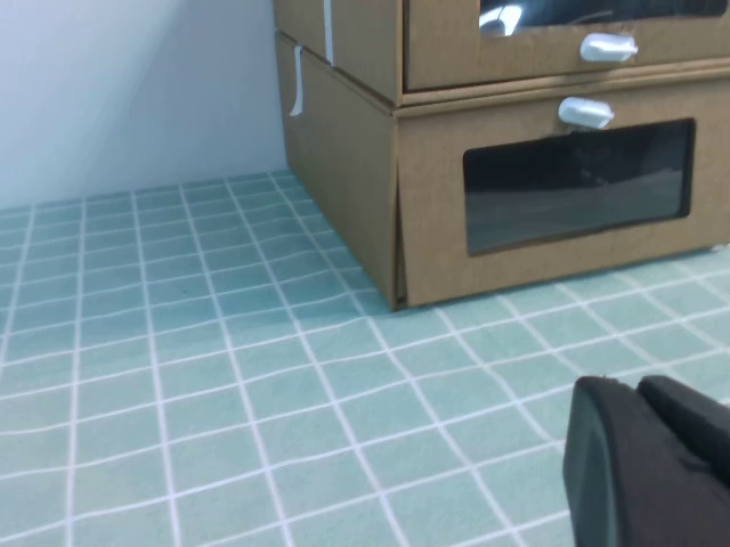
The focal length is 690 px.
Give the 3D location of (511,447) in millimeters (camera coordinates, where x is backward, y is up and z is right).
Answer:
(-367, -87, 81)

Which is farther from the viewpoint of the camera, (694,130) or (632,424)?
(694,130)

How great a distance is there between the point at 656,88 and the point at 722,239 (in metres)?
0.155

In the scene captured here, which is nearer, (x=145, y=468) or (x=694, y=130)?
(x=145, y=468)

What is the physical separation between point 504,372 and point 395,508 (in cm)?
13.0

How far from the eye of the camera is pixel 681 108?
1.604ft

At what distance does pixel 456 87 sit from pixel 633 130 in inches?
5.82

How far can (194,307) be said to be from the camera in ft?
1.673

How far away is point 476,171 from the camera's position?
0.467 m

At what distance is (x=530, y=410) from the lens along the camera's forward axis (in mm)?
392

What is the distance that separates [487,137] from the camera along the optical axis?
0.454 meters

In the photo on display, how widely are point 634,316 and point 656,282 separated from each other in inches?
2.28

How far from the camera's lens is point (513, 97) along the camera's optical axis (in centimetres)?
44.3

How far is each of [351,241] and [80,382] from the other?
238mm

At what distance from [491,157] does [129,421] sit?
0.283 m

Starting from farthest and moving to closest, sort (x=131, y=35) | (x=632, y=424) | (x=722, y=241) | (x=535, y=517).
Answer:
1. (x=131, y=35)
2. (x=722, y=241)
3. (x=535, y=517)
4. (x=632, y=424)

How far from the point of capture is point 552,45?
0.436 metres

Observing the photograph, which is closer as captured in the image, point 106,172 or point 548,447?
point 548,447

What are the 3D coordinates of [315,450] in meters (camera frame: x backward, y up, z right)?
(-0.369, -0.090, -0.023)

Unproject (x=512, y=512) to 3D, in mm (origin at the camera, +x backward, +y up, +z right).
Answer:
(-328, -108, 73)

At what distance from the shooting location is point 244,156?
0.766 m

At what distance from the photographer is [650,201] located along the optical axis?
526 millimetres

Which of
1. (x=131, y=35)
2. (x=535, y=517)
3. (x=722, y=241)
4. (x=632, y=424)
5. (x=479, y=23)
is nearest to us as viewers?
(x=632, y=424)
